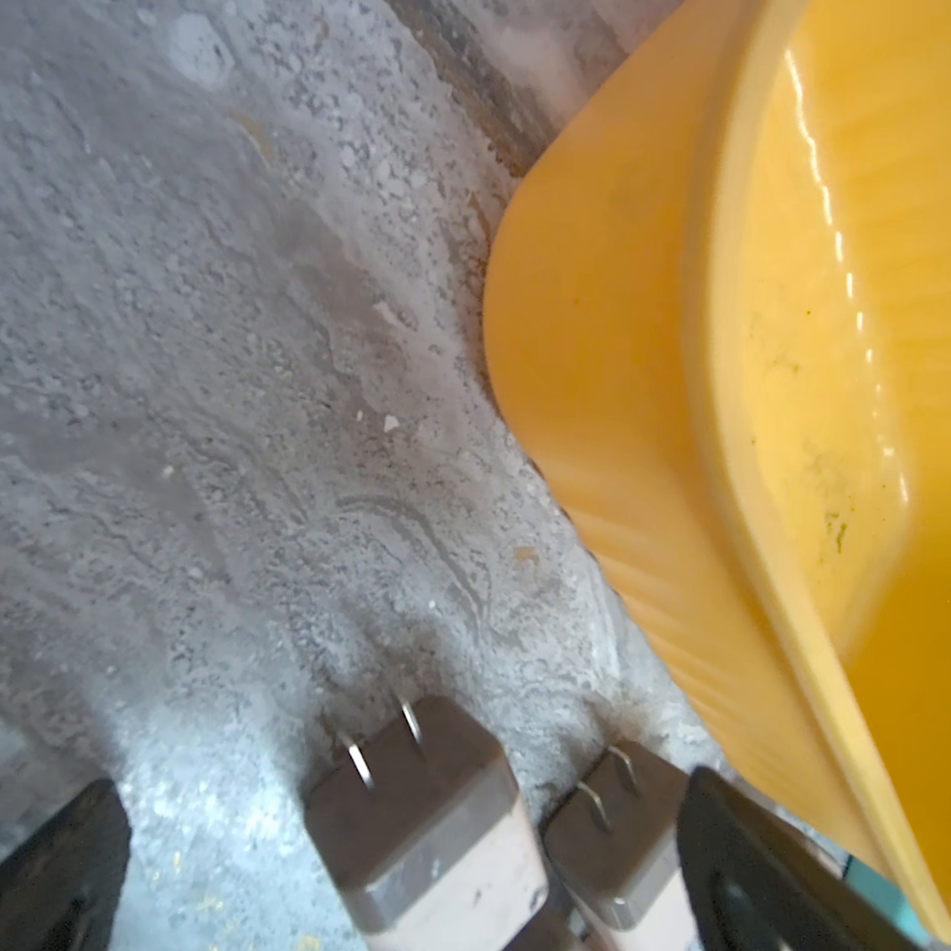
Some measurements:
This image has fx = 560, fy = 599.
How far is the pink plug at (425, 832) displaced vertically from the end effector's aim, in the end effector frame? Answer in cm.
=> 1.5 down
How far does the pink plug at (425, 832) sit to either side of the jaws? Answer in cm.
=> 0.4 to the right
